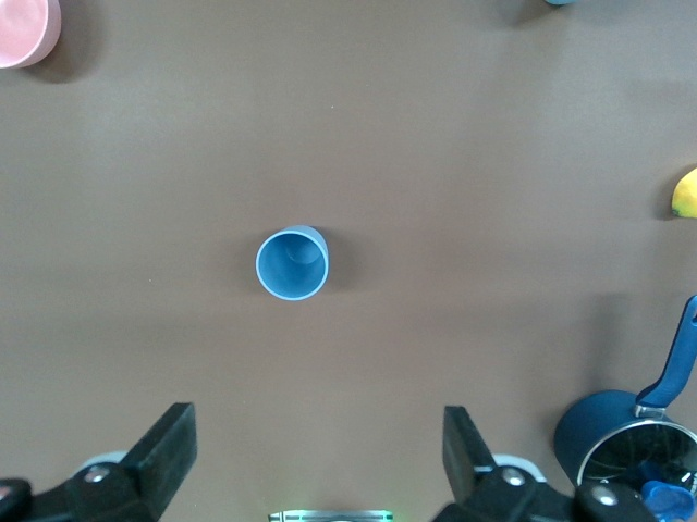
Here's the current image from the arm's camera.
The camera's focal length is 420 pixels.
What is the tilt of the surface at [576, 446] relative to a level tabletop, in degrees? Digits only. 84
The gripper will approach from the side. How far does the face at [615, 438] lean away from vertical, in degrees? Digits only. 73
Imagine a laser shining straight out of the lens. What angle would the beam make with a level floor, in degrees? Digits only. 76
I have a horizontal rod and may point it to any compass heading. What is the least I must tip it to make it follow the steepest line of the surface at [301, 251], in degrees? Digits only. 1
